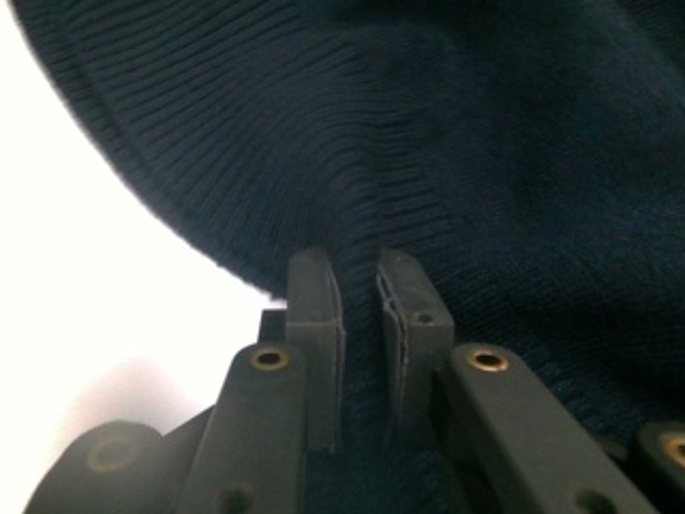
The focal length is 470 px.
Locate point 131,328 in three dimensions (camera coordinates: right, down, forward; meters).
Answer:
(-0.058, 0.020, 0.123)

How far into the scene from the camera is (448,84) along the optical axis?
0.443 feet

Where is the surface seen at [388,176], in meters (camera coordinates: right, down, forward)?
(0.011, -0.020, 0.119)

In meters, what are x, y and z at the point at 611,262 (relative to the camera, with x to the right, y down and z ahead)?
(0.057, 0.001, 0.103)

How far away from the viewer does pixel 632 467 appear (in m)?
0.062

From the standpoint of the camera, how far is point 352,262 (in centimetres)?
9.8

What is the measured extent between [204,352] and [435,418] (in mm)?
68

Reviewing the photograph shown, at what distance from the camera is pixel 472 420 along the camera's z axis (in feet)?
0.210

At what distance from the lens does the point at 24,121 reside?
129mm

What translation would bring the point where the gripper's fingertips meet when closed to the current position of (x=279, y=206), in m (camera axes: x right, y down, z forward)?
(-0.016, -0.021, 0.002)

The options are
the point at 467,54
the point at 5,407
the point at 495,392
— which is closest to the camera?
the point at 495,392

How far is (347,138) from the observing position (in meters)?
0.117

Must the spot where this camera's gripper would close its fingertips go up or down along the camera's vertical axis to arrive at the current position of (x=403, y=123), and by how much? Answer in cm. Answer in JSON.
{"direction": "up", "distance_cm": 4.5}

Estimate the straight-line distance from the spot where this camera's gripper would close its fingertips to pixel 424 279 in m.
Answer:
0.027

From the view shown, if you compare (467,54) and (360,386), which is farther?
(467,54)

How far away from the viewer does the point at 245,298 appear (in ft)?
0.366

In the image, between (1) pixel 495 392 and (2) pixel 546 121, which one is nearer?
(1) pixel 495 392

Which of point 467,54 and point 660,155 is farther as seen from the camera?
point 467,54

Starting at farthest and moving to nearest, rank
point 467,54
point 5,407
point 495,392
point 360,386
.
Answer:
point 467,54, point 5,407, point 360,386, point 495,392

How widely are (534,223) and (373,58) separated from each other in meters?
0.064

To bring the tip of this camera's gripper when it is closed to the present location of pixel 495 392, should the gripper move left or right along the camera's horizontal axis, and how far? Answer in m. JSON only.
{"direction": "right", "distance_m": 0.021}

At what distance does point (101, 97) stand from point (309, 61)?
58mm

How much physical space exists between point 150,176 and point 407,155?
0.067m

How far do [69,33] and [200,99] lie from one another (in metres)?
0.048

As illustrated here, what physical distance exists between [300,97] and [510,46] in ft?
0.200

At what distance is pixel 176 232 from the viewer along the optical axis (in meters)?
0.112

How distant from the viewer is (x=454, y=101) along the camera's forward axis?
0.133 metres
